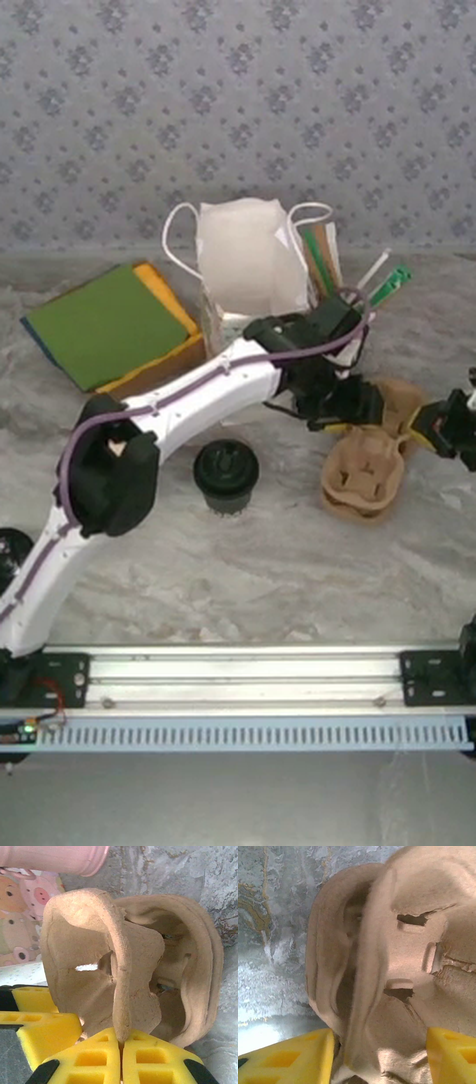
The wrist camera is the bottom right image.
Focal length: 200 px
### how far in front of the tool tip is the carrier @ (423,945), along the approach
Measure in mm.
61 mm.

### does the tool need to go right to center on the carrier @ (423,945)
Yes.

